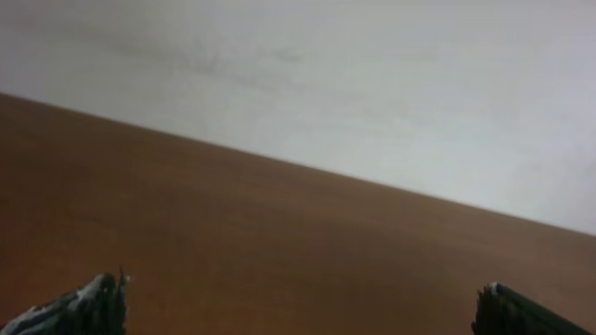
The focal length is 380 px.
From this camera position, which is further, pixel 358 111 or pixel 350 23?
pixel 358 111

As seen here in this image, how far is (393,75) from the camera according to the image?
579mm

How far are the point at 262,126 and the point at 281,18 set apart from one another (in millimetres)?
172

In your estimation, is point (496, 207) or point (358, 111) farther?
point (496, 207)

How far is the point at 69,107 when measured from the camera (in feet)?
2.068

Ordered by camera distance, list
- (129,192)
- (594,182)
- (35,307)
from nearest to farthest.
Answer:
(35,307) → (129,192) → (594,182)

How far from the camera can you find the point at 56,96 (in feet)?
2.042

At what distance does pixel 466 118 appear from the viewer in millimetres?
601

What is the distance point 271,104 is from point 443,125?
11.02 inches

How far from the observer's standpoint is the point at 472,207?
664 mm

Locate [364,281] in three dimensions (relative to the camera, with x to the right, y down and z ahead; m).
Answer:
(0.074, 0.128, 0.423)

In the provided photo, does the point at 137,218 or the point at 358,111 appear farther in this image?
the point at 358,111

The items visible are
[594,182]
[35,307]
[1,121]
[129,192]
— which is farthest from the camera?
[594,182]

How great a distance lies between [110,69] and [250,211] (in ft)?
1.085

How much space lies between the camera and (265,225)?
0.475 meters

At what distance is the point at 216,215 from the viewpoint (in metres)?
0.469

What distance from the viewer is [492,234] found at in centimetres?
59.1

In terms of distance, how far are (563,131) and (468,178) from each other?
0.541ft

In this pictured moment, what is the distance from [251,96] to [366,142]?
0.663 ft

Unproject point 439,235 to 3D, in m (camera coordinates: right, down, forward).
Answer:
(0.209, 0.099, 0.550)

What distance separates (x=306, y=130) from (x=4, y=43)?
485mm

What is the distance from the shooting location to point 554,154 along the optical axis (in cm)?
61.8

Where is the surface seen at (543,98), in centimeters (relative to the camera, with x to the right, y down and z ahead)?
(38.6, -10.8, 58.0)
